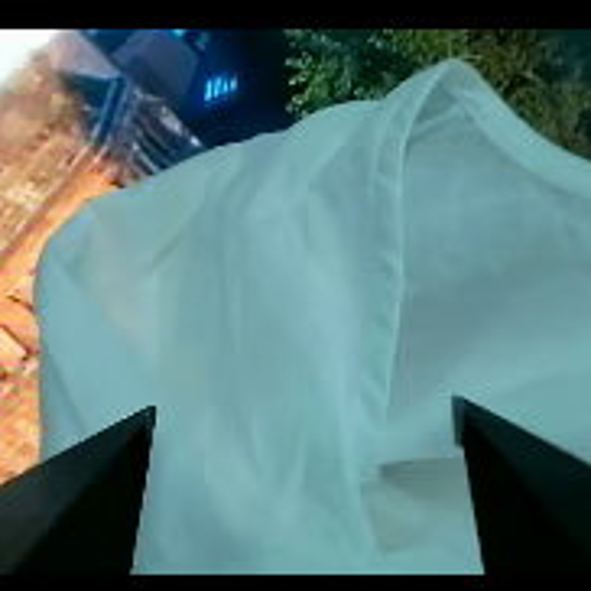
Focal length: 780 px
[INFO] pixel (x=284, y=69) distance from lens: 29.2 centimetres
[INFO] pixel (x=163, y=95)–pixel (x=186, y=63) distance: 1.5 centimetres
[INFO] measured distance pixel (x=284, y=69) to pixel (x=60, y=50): 8.0 centimetres
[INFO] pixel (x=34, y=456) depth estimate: 27.2 centimetres
